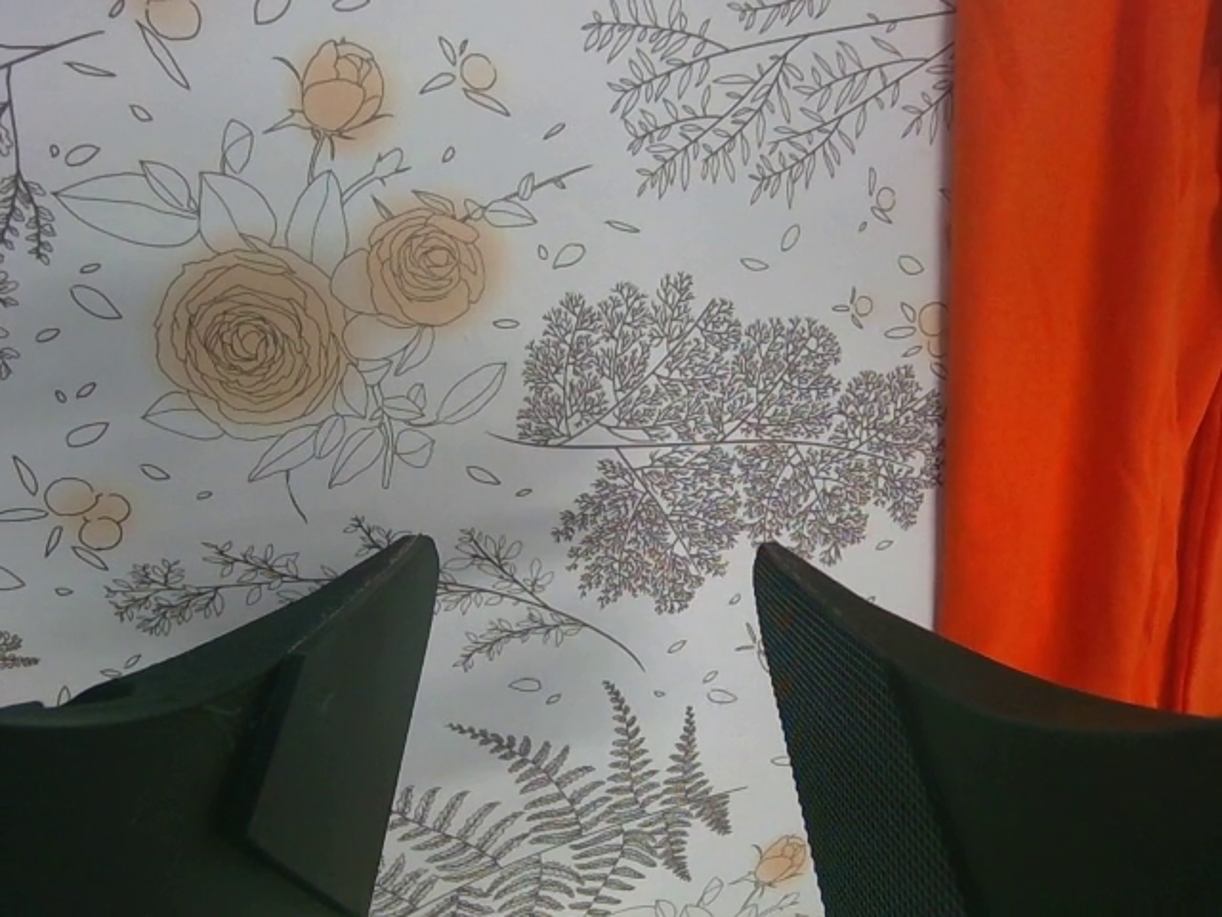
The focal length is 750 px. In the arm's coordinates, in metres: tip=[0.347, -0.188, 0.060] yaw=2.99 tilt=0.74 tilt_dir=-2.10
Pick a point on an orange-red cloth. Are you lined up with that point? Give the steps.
Orange-red cloth: pixel (1079, 564)
Where the gripper would land if lowered straight down: (537, 504)
Error right in the picture ≈ 0.171 m
Error up in the picture ≈ -0.029 m
Picture right, in the arm's axes = (cos(yaw), sin(yaw)) = (cos(2.99), sin(2.99)) = (-0.989, 0.151)
Picture up, in the arm's axes = (-sin(yaw), cos(yaw)) = (-0.151, -0.989)
Move = error right × picture right + error up × picture up = 0.171 × (-0.989, 0.151) + (-0.029) × (-0.151, -0.989) = (-0.165, 0.055) m
Goal = tip + move = (0.347, -0.188) + (-0.165, 0.055) = (0.182, -0.133) m
Distance to move = √((-0.165)² + 0.055²) = 0.174 m
Lined up (within 0.02 m)? 0.174 ≥ 0.02, so no
